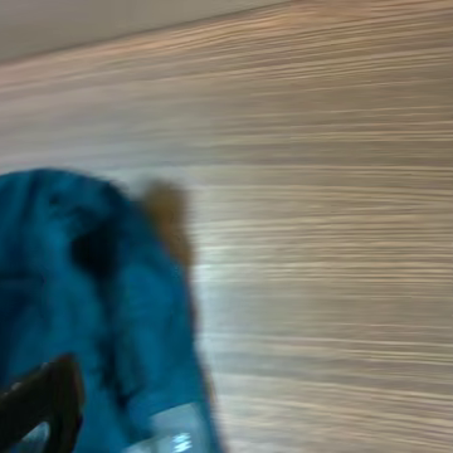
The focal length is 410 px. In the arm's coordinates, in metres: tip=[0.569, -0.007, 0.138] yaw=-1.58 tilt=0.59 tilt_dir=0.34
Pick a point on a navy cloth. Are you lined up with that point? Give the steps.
Navy cloth: at (48, 296)
Going straight down, the gripper lands at: (344, 316)
Gap right in the image ≈ -0.200 m
Gap up in the image ≈ 0.009 m
Image right, in the arm's axes = (cos(yaw), sin(yaw)) = (cos(-1.58), sin(-1.58)) = (-0.009, -1.000)
Image up, in the arm's axes = (-sin(yaw), cos(yaw)) = (1.000, -0.009)
Move = gap right × image right + gap up × image up = -0.200 × (-0.009, -1.000) + 0.009 × (1.000, -0.009) = (0.011, 0.200) m
New position = tip + move = (0.569, -0.007) + (0.011, 0.200) = (0.580, 0.193) m
Distance to move = √(0.011² + 0.200²) = 0.200 m
Lined up (within 0.02 m)? 0.200 ≥ 0.02, so no
